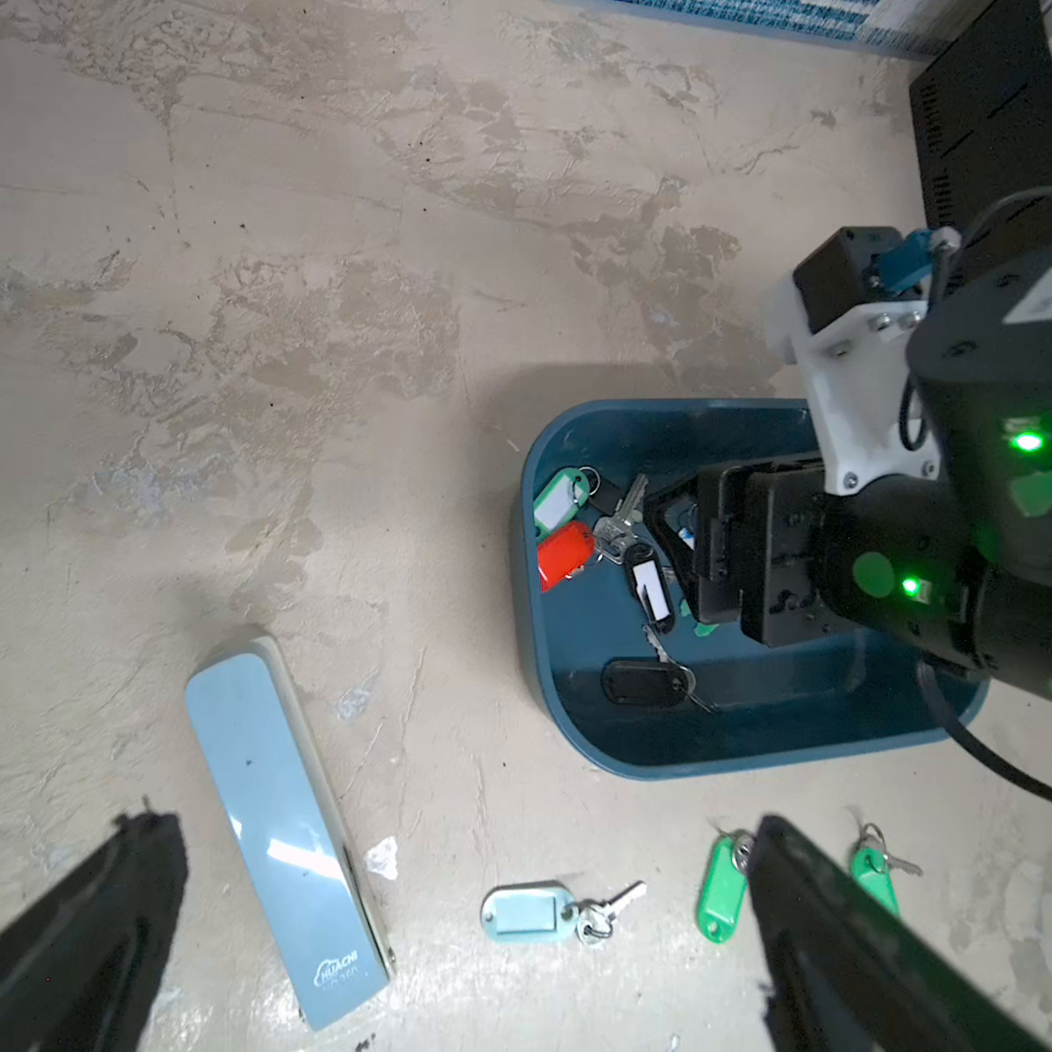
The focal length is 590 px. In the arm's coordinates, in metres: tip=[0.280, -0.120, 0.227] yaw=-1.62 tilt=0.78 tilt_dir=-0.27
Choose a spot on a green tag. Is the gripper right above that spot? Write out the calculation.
Green tag: at (722, 885)
Going straight down, the gripper lands at: (378, 747)
Gap right in the picture ≈ 0.181 m
Gap up in the picture ≈ -0.067 m
Picture right, in the arm's axes = (cos(yaw), sin(yaw)) = (cos(-1.62), sin(-1.62)) = (-0.049, -0.999)
Picture up, in the arm's axes = (-sin(yaw), cos(yaw)) = (0.999, -0.049)
Move = gap right * picture right + gap up * picture up = 0.181 * (-0.049, -0.999) + (-0.067) * (0.999, -0.049) = (-0.076, -0.178) m
Goal = tip + move = (0.280, -0.120) + (-0.076, -0.178) = (0.204, -0.298) m
Distance to move = sqrt((-0.076)^2 + (-0.178)^2) = 0.194 m
Lined up (within 0.02 m)? 0.194 >= 0.02, so no
